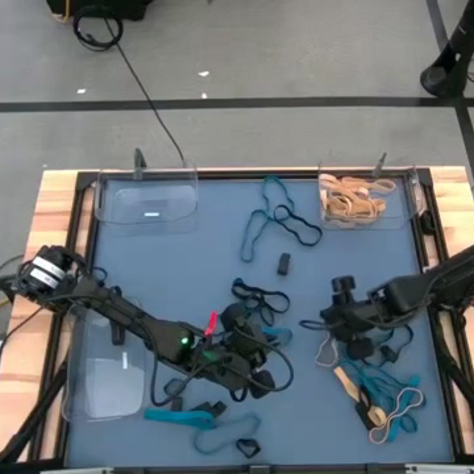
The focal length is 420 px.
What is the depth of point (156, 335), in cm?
71.8
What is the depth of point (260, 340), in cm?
77.5
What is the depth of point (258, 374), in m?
0.796
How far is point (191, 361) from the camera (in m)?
0.730
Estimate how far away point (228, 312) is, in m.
0.864
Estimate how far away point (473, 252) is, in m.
0.702
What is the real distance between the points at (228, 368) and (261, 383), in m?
0.116
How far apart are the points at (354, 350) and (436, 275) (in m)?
0.268
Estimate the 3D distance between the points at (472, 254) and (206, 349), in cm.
48.3
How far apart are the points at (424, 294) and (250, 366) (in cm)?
35.4
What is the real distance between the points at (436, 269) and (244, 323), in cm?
36.2
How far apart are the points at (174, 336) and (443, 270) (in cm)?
48.5
